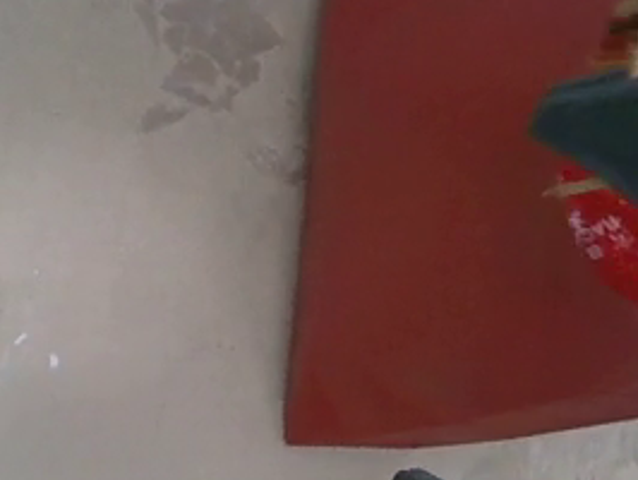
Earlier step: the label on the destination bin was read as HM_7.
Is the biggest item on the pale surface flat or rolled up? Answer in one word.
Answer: Flat
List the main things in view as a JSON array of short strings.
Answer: ["large dull red sheet", "bright red item with white lettering", "dark gripper finger", "pale surface with worn patches"]
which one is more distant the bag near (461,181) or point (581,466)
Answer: Point (581,466)
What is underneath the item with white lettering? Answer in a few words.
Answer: A large dull red sheet
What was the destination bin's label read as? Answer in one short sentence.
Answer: The destination bin's label was read as HM_7.
